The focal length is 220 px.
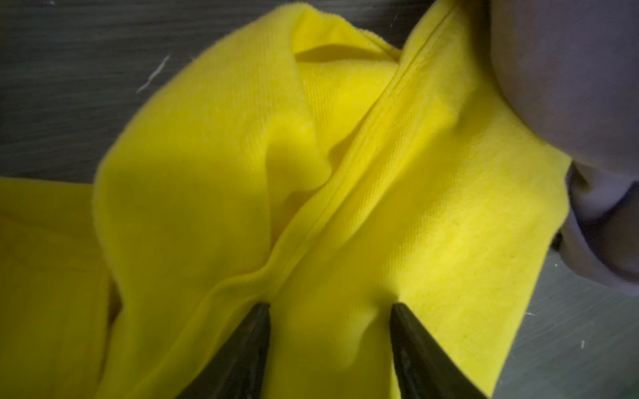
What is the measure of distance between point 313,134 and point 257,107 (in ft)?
0.070

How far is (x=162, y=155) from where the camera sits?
8.0cm

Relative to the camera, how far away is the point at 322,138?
0.293 ft

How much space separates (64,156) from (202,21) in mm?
80

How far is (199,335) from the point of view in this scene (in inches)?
3.31

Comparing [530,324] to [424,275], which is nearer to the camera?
[424,275]

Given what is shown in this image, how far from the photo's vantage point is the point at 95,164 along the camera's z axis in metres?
0.096

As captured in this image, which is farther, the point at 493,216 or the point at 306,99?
the point at 493,216

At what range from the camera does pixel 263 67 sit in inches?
3.06

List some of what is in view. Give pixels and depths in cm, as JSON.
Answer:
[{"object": "yellow trousers", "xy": [432, 213], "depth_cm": 9.4}]

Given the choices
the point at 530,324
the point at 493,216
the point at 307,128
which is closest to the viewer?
the point at 307,128

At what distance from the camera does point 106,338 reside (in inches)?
3.39

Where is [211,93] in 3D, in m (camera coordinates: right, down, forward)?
(-0.040, -0.033, 0.078)

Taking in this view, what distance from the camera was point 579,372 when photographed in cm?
19.4

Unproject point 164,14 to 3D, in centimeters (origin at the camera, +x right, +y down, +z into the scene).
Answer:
(-7.2, -7.5, 10.0)

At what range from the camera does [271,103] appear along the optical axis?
0.257 ft

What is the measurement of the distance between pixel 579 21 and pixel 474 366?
0.135 metres

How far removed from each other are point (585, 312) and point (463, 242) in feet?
0.657
